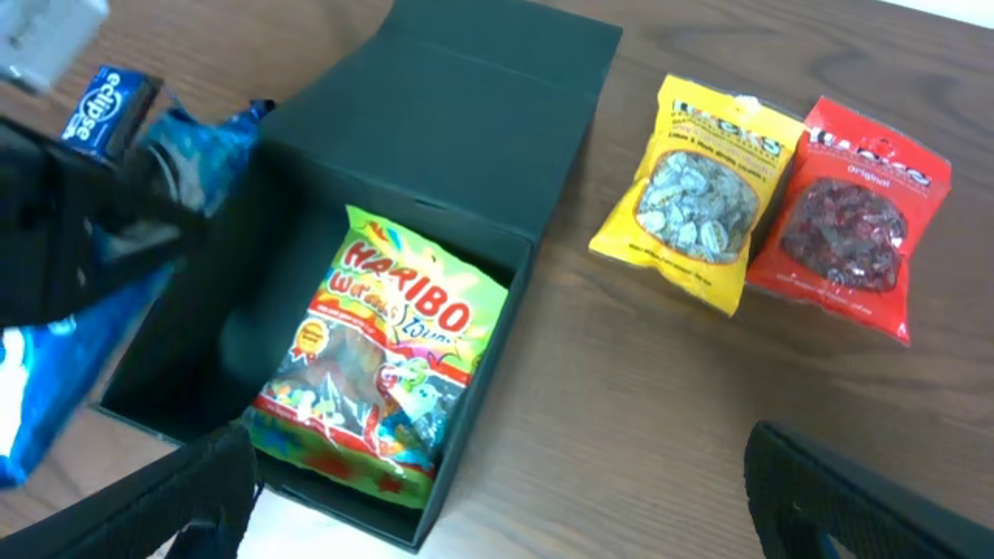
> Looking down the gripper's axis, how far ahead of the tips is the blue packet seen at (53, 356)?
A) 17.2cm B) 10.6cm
B)
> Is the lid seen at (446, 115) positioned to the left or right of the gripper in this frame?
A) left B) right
A)
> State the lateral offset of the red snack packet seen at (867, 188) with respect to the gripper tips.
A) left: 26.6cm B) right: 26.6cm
B)
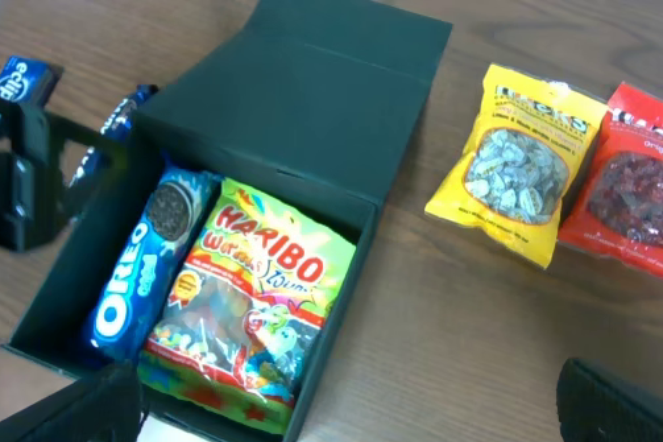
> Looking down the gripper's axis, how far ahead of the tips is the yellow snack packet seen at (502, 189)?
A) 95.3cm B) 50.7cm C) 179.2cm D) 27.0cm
D)
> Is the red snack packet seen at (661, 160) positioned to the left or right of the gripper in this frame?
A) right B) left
A)
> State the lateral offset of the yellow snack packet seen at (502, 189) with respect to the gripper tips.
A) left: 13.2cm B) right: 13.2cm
B)
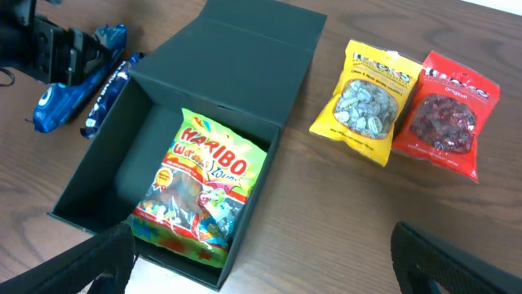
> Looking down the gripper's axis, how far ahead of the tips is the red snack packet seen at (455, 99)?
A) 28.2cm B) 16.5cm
A)
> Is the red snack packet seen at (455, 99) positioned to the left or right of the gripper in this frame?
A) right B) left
A)
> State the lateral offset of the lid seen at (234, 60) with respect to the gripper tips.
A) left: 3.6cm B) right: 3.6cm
A)
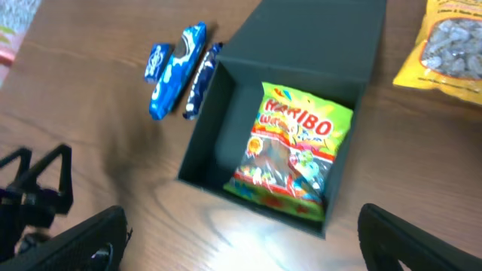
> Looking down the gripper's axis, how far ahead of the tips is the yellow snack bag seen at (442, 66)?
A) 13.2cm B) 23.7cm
B)
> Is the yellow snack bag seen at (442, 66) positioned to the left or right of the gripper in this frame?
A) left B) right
B)
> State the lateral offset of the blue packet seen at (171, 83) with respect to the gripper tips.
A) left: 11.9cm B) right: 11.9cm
A)
